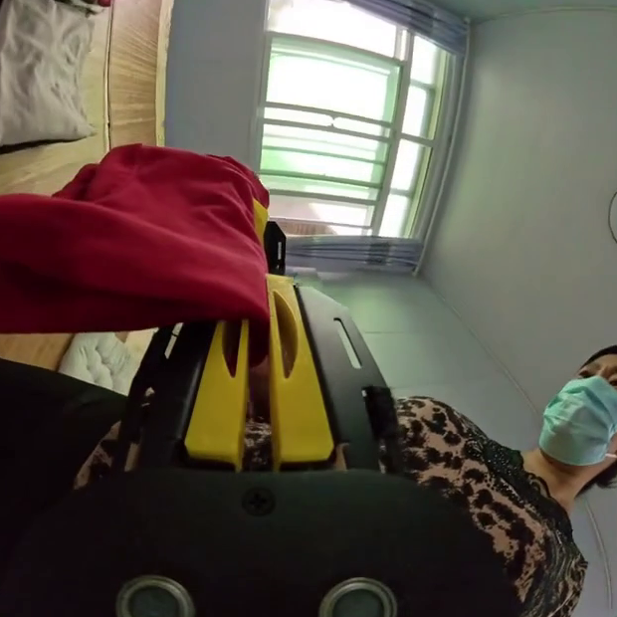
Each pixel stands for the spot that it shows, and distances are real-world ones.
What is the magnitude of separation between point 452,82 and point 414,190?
1.335 m

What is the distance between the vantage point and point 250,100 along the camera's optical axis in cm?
204.3

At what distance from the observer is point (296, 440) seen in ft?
0.222

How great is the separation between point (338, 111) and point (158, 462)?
304.0cm

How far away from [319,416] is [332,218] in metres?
3.242

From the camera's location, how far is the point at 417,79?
225.8 cm

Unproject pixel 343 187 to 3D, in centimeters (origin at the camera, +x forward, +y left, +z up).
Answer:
(290.9, -42.0, 130.8)

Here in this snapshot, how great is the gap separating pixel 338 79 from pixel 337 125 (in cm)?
47.7

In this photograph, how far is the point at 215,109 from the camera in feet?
6.626

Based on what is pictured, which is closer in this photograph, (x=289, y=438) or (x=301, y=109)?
(x=289, y=438)

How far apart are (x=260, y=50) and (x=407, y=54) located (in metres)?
1.478

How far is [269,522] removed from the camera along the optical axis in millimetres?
45

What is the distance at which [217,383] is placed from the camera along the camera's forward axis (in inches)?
2.99

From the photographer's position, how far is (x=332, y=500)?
50 mm

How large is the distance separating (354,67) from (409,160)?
1190 mm

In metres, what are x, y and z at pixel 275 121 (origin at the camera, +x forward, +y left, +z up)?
(2.303, 0.259, 1.775)

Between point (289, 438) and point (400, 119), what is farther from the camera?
point (400, 119)

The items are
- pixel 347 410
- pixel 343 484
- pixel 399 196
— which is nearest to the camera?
pixel 343 484

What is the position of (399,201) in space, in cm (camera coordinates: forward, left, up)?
(315.3, -112.3, 124.2)

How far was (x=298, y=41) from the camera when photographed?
1814mm

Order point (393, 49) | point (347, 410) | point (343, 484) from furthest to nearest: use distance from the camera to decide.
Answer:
1. point (393, 49)
2. point (347, 410)
3. point (343, 484)

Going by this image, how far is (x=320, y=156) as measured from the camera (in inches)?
104.22

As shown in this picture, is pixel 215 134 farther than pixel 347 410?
Yes
